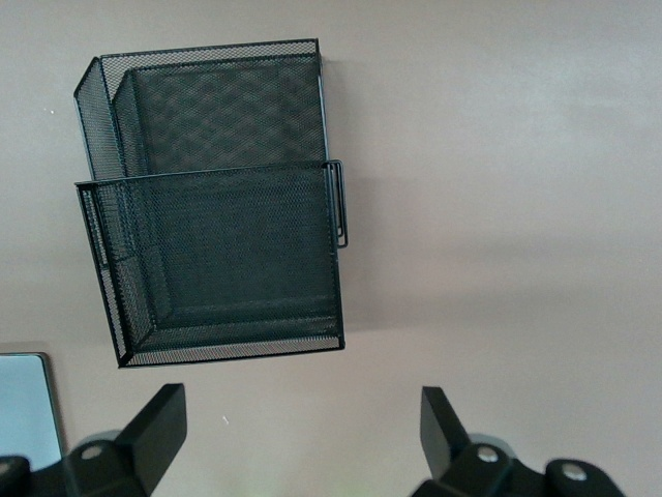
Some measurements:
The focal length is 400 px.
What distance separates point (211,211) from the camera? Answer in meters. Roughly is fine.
Estimated at 0.53 meters.
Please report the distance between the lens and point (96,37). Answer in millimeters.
Roughly 493 millimeters from the viewpoint.
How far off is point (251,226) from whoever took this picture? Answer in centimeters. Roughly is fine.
Maybe 54 centimeters.
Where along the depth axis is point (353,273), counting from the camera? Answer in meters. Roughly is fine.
It's 0.57 meters away.
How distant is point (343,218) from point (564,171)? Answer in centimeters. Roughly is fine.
Approximately 33 centimeters.
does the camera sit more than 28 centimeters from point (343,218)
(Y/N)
Y
